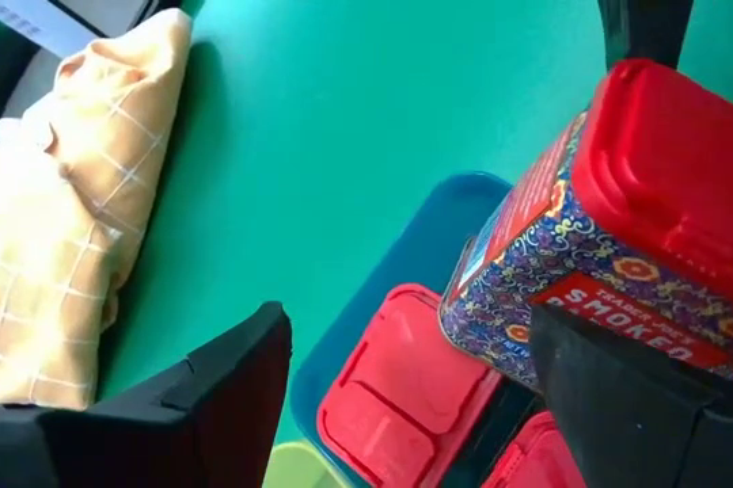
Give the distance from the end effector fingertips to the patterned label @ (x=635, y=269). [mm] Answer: 51
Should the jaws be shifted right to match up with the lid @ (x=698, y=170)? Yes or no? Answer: yes
